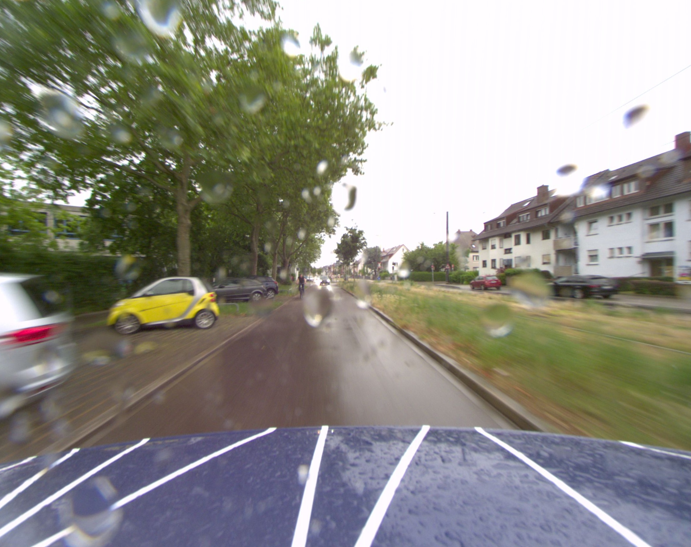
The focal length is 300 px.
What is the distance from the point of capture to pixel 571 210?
33.0m

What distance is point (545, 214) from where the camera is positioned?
36375 millimetres

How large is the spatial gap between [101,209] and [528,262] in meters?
41.2

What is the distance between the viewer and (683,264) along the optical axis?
73.7 feet

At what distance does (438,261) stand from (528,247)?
26.5 m

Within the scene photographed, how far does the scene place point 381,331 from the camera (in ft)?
29.1

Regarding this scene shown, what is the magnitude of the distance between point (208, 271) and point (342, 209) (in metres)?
24.5

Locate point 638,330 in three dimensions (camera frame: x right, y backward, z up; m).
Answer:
(8.60, -9.48, -1.69)

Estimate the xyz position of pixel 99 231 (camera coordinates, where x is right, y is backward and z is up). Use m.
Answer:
(-12.67, -14.42, 2.15)

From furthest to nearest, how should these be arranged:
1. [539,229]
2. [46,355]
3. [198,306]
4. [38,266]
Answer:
[539,229] > [38,266] > [198,306] > [46,355]

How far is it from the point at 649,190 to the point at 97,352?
3586 cm

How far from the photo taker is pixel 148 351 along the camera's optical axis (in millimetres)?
6303

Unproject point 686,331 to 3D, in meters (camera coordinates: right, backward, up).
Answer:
(9.86, -9.44, -1.71)

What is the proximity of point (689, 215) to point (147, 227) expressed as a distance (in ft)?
115

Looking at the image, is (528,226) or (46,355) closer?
(46,355)

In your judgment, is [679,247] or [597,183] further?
[597,183]

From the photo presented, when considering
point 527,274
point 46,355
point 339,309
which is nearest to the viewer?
point 46,355

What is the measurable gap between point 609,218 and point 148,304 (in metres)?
35.1

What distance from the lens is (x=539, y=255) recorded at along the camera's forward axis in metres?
36.2

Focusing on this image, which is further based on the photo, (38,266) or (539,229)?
(539,229)

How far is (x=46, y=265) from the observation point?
9.25 meters

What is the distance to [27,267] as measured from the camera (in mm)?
8648

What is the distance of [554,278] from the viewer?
110ft
